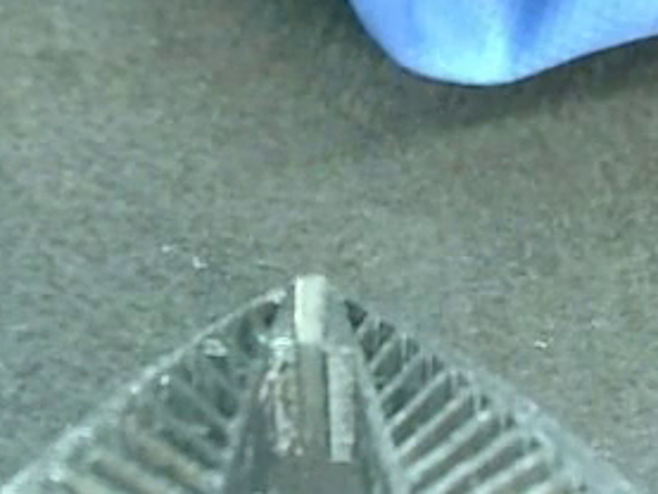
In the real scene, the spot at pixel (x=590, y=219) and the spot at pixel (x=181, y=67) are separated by sixty-two millimetres, point to point.
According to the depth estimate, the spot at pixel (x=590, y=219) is one hundred fifty millimetres from the camera.
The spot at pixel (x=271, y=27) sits one hundred fifty-two millimetres from the camera.
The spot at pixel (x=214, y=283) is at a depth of one hundred fifty-five millimetres.
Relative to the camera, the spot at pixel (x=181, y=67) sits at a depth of one hundred fifty-four millimetres.
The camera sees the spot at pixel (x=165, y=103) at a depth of one hundred fifty-four millimetres.
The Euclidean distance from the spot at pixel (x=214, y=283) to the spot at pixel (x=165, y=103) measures twenty-seven millimetres.
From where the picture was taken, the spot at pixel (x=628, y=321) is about one hundred fifty-one millimetres away.
